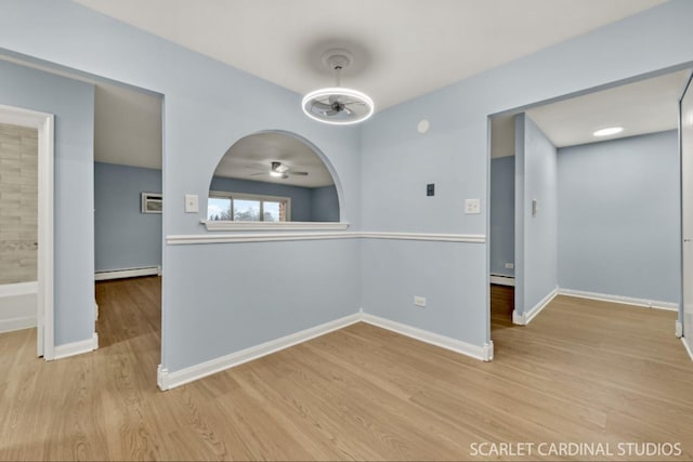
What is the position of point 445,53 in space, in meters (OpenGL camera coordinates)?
(0.74, 1.33, -2.16)

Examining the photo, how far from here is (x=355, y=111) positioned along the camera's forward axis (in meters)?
2.26

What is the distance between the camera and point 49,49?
1.58 meters

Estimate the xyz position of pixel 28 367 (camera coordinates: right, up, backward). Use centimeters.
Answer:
(-250, -107, -226)

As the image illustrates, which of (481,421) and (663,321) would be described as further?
(663,321)

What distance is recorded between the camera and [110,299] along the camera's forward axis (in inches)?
174

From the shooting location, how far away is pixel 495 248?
553cm

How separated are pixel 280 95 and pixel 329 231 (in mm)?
1363

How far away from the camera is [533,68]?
7.07 ft

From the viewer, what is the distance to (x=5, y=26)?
1.48 metres

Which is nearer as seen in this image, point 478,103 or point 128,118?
point 478,103

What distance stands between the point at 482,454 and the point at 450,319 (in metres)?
1.28

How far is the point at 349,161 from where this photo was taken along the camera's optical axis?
3234mm

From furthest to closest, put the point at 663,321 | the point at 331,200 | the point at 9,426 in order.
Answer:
1. the point at 331,200
2. the point at 663,321
3. the point at 9,426

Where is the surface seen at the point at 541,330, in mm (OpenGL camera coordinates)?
(2103, -1072, -3094)

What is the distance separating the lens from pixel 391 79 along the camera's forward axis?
8.27 feet

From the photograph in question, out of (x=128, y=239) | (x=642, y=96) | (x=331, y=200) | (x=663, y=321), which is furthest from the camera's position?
(x=331, y=200)

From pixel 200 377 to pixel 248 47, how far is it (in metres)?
2.43

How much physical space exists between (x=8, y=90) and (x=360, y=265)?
336 centimetres

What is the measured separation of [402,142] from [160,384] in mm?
2889

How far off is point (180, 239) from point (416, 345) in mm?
2194

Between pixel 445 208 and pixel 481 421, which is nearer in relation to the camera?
pixel 481 421

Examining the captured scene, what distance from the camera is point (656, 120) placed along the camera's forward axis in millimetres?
3420
